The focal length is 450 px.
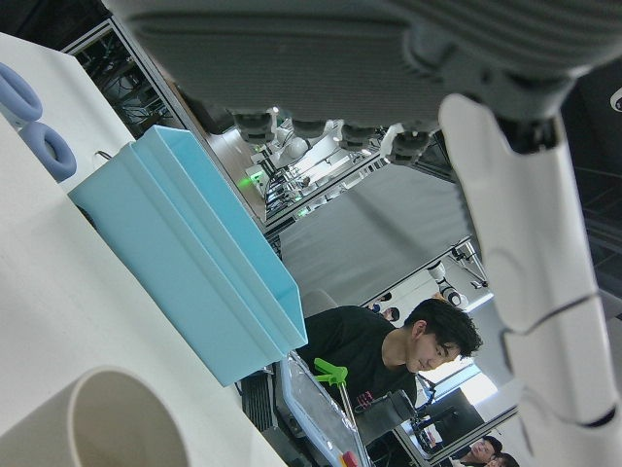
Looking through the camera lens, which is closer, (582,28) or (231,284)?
(582,28)

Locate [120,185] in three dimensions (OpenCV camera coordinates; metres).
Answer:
(-0.216, -0.052, 0.504)

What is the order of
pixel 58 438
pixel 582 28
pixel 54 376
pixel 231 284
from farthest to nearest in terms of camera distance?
1. pixel 231 284
2. pixel 54 376
3. pixel 58 438
4. pixel 582 28

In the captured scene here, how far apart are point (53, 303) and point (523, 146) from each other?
0.393m

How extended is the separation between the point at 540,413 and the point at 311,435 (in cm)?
70.7

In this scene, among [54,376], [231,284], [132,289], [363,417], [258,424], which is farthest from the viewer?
[363,417]

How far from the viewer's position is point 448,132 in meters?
0.085

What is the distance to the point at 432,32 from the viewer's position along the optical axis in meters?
0.071

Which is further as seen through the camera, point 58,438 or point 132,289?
point 132,289

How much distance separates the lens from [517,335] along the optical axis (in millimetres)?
92

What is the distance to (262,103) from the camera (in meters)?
0.091

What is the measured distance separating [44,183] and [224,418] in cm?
32.4

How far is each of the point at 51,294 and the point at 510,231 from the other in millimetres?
389

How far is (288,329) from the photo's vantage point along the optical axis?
559mm

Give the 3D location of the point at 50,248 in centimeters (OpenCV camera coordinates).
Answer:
(-23.8, 1.5, 40.7)

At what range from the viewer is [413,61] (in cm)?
7.8

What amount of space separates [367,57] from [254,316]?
0.495 m

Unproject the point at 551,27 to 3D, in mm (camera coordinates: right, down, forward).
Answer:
(32, -27, 60)

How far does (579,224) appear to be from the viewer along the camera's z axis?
0.269 feet

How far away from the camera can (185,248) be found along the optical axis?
523 millimetres

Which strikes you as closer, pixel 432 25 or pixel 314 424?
pixel 432 25

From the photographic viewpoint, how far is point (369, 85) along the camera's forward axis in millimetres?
84
